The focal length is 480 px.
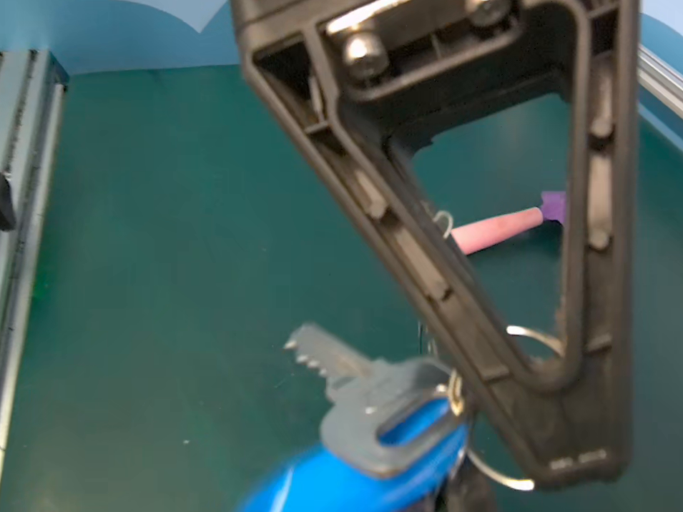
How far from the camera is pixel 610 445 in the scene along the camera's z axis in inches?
2.71

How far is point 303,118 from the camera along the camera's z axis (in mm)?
75

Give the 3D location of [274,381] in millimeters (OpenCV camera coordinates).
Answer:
(-42, 79, 372)

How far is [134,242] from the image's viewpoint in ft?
1.458

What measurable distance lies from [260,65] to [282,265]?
0.363m

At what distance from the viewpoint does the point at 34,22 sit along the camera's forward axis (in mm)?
590

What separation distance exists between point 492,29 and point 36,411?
1.243 ft

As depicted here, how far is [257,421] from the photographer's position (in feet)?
1.168

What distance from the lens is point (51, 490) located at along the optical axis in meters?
0.335

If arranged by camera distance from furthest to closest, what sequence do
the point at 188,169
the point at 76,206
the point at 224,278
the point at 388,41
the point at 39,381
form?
1. the point at 188,169
2. the point at 76,206
3. the point at 224,278
4. the point at 39,381
5. the point at 388,41

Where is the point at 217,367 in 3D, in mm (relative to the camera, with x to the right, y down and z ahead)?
(-81, 69, 379)

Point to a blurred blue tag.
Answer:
(322,510)

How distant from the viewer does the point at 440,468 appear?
8.8 cm

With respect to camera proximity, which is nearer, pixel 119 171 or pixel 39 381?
pixel 39 381

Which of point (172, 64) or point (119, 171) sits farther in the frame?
point (172, 64)

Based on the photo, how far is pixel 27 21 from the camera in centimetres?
58.9

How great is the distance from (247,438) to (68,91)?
0.425 meters
